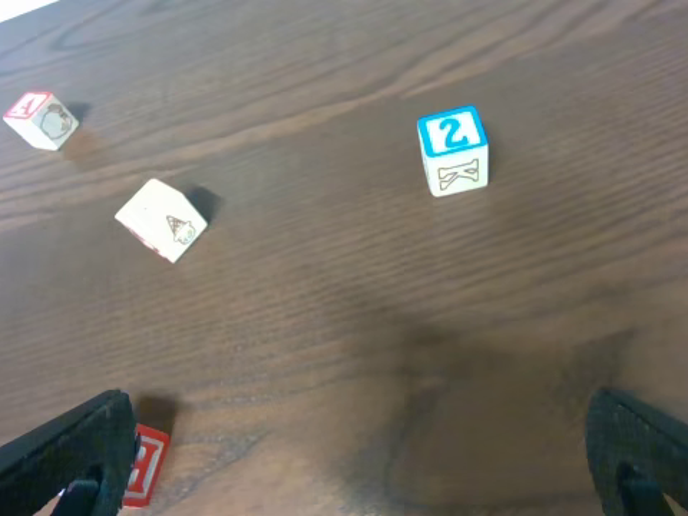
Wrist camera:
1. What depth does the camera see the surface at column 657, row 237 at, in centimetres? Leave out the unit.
20.1
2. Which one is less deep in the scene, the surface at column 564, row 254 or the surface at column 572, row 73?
surface at column 564, row 254
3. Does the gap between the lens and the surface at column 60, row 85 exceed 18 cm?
Yes.
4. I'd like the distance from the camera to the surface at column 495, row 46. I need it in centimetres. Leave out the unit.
29.4
